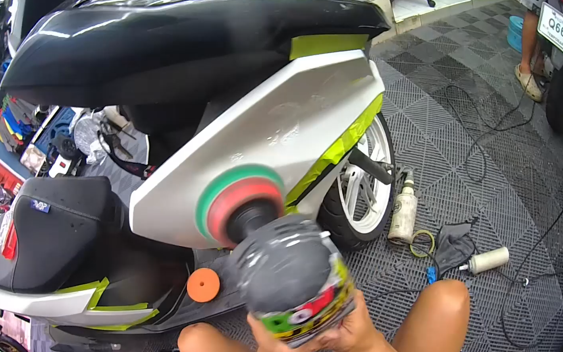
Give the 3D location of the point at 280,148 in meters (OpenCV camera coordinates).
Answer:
(-0.001, -0.025, 0.218)

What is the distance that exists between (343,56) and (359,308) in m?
0.248

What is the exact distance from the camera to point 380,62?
1.240 meters

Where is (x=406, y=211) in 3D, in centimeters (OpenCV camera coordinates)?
(41.3, 11.5, 72.1)

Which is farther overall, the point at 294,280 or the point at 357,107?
the point at 357,107

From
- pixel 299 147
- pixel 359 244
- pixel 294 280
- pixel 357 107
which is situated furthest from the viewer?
pixel 359 244

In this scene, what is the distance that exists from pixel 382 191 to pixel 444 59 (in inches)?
37.98

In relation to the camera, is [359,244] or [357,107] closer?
[357,107]

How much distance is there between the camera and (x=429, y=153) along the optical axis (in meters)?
0.874

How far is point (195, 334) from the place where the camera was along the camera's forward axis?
0.398 meters

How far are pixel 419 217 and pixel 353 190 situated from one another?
0.338 metres

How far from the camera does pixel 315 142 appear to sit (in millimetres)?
233

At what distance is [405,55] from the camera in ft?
3.991

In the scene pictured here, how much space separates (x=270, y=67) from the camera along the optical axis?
164 mm

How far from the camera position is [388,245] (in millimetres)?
769

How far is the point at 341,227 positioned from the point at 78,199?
585 mm

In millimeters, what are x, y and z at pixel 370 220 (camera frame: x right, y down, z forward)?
(283, 138, 722)

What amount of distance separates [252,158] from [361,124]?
137 mm

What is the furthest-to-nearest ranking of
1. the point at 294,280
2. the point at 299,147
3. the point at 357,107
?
the point at 357,107 → the point at 299,147 → the point at 294,280

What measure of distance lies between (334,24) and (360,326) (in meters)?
0.290

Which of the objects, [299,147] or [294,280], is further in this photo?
[299,147]

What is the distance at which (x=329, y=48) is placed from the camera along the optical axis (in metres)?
0.168

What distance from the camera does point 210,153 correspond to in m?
0.188
